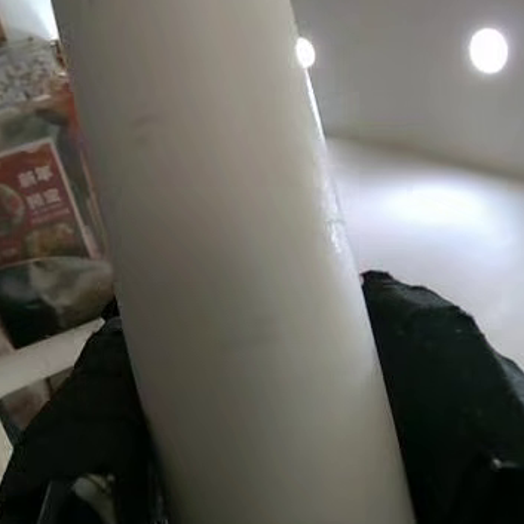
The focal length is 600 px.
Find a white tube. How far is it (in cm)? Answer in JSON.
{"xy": [262, 385], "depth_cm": 6.2}
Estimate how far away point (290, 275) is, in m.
0.063
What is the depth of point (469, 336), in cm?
6.9
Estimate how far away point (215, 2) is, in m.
0.064
